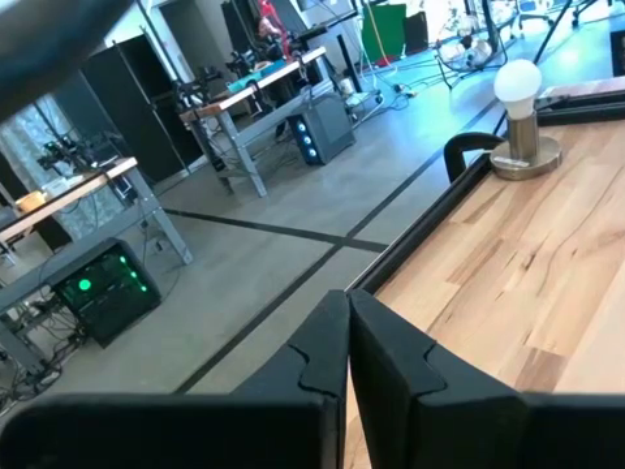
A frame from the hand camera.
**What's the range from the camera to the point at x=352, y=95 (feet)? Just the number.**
14.8

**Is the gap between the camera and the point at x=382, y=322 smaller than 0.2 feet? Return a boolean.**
False

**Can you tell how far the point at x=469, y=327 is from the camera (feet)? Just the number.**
1.4

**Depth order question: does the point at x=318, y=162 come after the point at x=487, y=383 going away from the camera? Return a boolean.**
True

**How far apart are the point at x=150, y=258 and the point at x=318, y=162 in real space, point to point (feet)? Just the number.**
5.5

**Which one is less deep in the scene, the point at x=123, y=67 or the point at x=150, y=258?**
point at x=150, y=258

